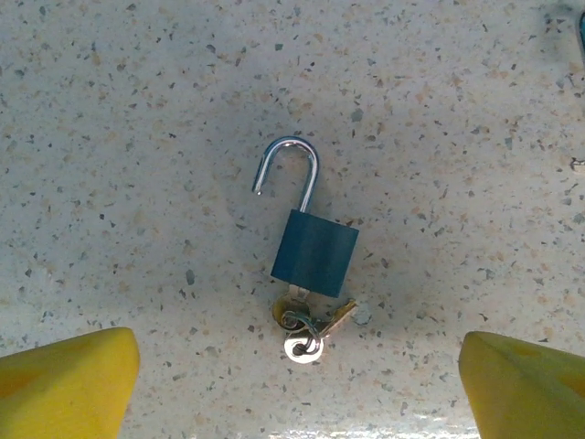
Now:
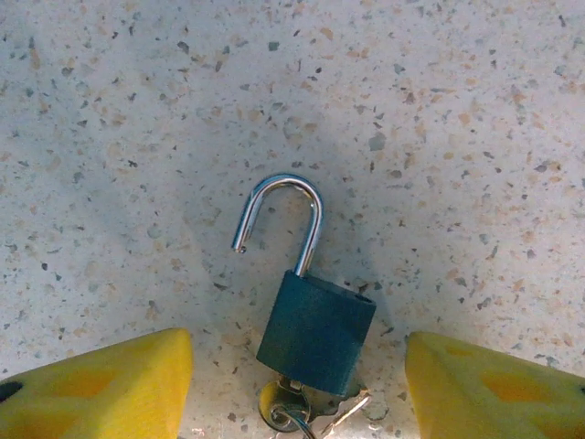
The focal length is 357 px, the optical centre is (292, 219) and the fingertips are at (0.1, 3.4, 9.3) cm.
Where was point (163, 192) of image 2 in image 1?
[196, 156]
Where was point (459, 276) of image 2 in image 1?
[420, 212]
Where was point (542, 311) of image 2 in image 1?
[481, 236]
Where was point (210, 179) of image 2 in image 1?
[233, 145]
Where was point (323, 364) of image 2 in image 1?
[322, 274]
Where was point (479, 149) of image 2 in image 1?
[431, 119]
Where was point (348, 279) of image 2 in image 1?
[338, 217]
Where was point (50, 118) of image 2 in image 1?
[108, 102]
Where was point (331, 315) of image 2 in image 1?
[327, 239]
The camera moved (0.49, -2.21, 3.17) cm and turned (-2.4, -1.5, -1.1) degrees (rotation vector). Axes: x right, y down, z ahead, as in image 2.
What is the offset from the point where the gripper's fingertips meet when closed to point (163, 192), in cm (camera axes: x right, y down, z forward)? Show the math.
Match in image 1: (196, 156)
Lens distortion: small
With the camera's turn undone = (196, 156) rotated by (2.4, 1.5, 1.1) degrees = (207, 139)
Shift in y = 139 - 192 = -53 px
Pixels from centre = 139 - 219 = -80 px
Depth = (focal length * move down - pixels from centre * move ahead) / shift = (357 * (-2.21) - (-80) * 3.17) / (-53) = (-788.97 - (-253.6)) / (-53) = -535.37 / (-53) = 10.1 cm
Right of the camera = (x - centre x) * depth / focal length = (163 - 292) * 10.1 / 357 = -3.6 cm
Down from the camera = (y - centre y) * depth / focal length = (192 - 219) * 10.1 / 357 = -0.8 cm
From the fingertips = (right, down, depth) - fingertips = (-3.6, -0.8, 10.1) - (0.1, 3.4, 9.3) = (-3.7, -4.2, 0.8) cm
Would closing now pinch that exact spot? no
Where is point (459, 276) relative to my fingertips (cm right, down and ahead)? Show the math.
Match in image 1: (420, 212)
Lens distortion: small
With the camera's turn undone = (420, 212) rotated by (2.4, 1.5, 1.1) degrees = (431, 199)
Shift in y = 199 - 276 = -77 px
Pixels from centre = 199 - 219 = -20 px
Depth = (focal length * move down - pixels from centre * move ahead) / shift = (357 * (-2.21) - (-20) * 3.17) / (-77) = (-788.97 - (-63.4)) / (-77) = -725.57 / (-77) = 9.4 cm
Right of the camera = (x - centre x) * depth / focal length = (459 - 292) * 9.4 / 357 = 4.4 cm
Down from the camera = (y - centre y) * depth / focal length = (276 - 219) * 9.4 / 357 = 1.5 cm
From the fingertips = (right, down, depth) - fingertips = (4.4, 1.5, 9.4) - (0.1, 3.4, 9.3) = (4.3, -1.9, 0.1) cm
Would closing now pinch that exact spot? maybe
